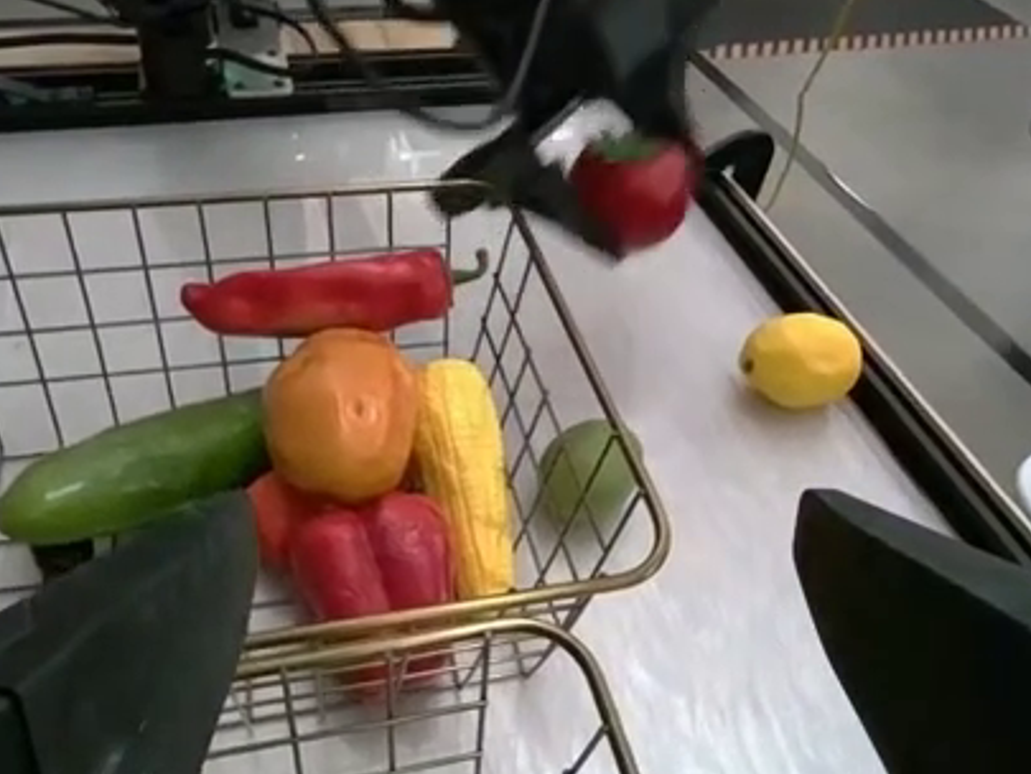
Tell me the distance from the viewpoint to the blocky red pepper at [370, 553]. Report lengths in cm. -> Approx. 31.4cm
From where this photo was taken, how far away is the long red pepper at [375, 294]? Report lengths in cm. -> Approx. 36.7cm
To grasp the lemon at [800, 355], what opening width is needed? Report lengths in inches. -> Approx. 2.4in
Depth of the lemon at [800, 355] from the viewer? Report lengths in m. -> Approx. 0.447m
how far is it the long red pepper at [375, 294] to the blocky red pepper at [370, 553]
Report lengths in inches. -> Approx. 4.6in
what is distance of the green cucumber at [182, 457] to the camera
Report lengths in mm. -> Approx. 358mm
